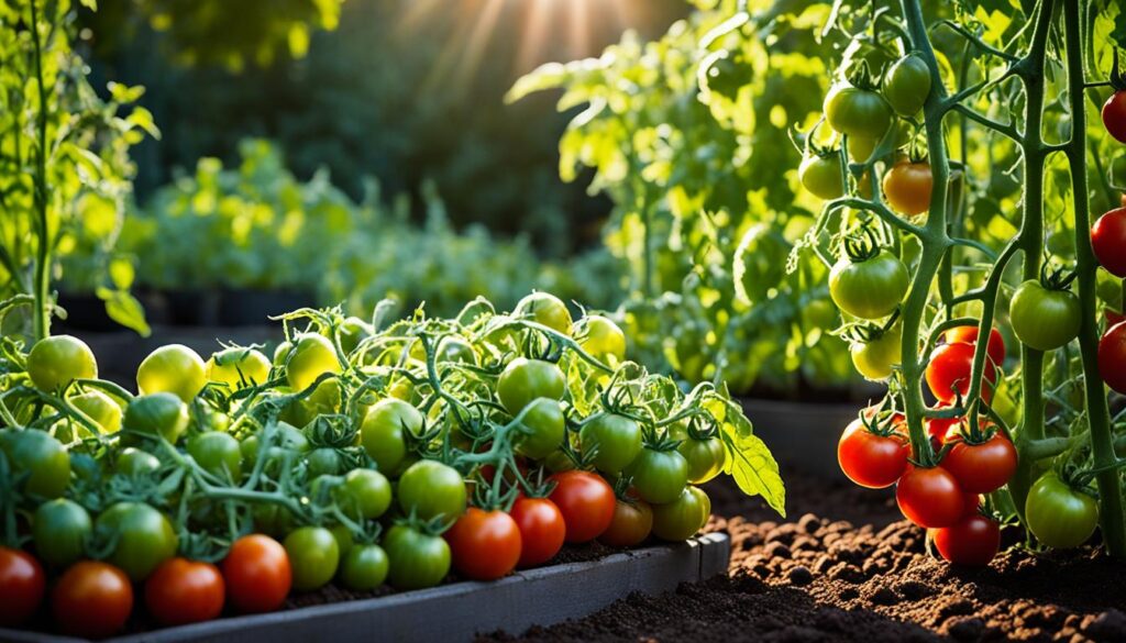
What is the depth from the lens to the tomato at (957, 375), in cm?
256.1
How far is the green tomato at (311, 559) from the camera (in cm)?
196.6
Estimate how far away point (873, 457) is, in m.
2.43
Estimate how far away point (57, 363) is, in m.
2.27
